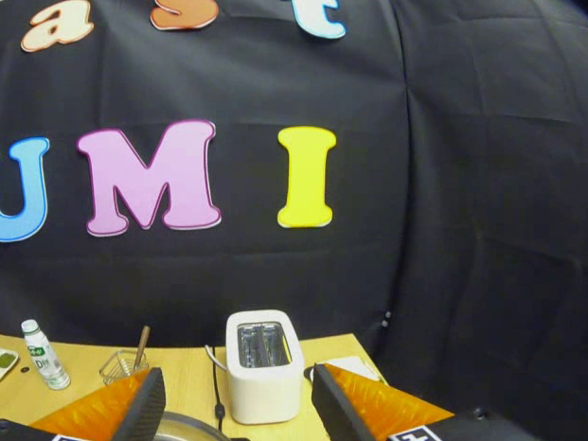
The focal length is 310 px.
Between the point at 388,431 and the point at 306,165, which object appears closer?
the point at 388,431

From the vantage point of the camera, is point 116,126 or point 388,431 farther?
point 116,126

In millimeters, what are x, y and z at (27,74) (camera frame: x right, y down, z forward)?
(-739, -525, 538)

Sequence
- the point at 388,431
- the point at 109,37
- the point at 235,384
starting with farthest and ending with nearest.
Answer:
the point at 109,37 → the point at 235,384 → the point at 388,431

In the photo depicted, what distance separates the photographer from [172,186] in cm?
75.4

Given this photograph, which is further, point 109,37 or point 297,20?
point 297,20

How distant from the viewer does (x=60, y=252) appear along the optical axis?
0.661 meters

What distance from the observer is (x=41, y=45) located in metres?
0.538

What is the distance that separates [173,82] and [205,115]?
0.479ft

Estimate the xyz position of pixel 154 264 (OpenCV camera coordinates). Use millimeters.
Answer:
(-379, 137, 765)

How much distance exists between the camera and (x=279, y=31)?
78.7cm

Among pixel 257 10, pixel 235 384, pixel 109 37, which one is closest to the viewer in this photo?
pixel 235 384

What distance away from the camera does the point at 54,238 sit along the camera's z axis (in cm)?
65.0

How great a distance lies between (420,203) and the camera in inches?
38.03

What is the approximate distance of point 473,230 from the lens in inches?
31.86

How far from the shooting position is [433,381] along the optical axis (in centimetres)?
84.0

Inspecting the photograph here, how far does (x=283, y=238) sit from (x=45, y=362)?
0.723 metres

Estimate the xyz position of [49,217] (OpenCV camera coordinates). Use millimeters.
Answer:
(-659, -21, 638)

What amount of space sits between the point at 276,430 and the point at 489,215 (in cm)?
81.6

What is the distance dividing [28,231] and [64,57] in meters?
0.604

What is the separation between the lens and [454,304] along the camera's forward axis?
2.753 ft

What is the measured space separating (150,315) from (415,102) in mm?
1181

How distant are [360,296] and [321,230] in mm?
314
